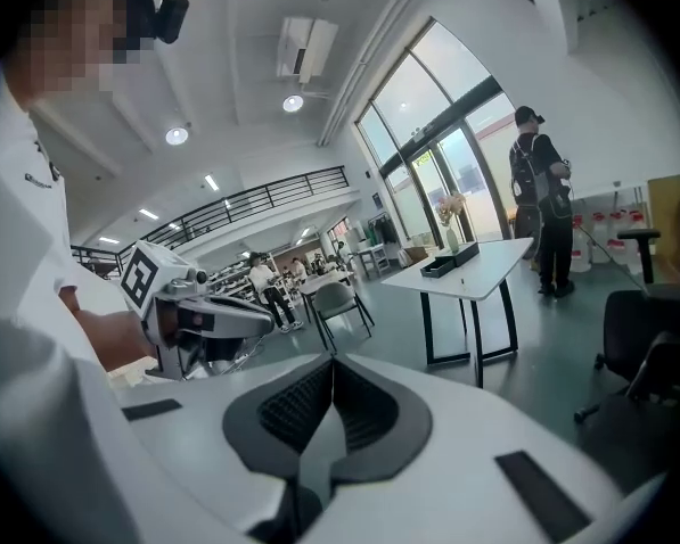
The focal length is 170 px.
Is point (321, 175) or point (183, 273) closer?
point (183, 273)

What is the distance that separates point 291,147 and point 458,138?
15.778 feet

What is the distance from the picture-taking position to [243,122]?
4.011 metres

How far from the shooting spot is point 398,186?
4222mm

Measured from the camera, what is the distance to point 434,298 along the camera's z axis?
2156 millimetres

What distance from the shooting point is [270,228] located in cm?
461.1

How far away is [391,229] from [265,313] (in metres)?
4.793

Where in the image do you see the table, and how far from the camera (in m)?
(482, 277), 0.596 m

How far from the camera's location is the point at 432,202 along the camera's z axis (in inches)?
141.28

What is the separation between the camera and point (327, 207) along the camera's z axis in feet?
16.255

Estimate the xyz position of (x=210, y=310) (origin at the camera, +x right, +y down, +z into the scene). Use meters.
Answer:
(-0.137, 0.041, 0.154)

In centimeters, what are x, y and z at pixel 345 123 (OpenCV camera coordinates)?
(19.1, -448.3, 424.6)

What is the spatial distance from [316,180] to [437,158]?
3524 millimetres

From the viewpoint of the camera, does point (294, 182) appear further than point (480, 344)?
Yes

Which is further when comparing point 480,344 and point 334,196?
point 334,196

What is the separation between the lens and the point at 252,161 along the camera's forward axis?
4.390 m

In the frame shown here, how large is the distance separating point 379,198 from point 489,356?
4.516 meters

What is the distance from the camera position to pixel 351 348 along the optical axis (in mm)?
1865
